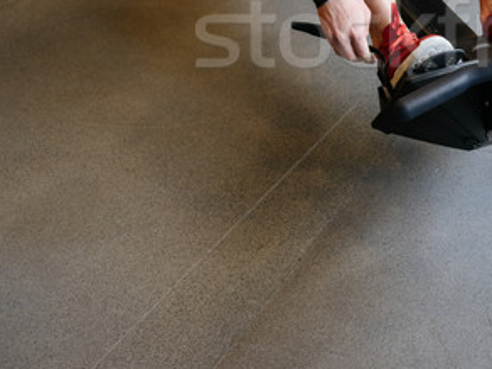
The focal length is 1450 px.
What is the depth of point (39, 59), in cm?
303.3
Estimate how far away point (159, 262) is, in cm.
243.7
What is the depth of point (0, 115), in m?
2.85
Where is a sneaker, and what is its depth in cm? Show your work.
Location: (406, 49)
Endpoints: (379, 59), (445, 39)
Apparent span = sqrt((445 - 379)^2 + (59 - 39)^2) = 69 px
Real span ≈ 11.6 cm
Depth = focal length * real span / apparent span = 1450 * 11.6 / 69 = 243.8 cm
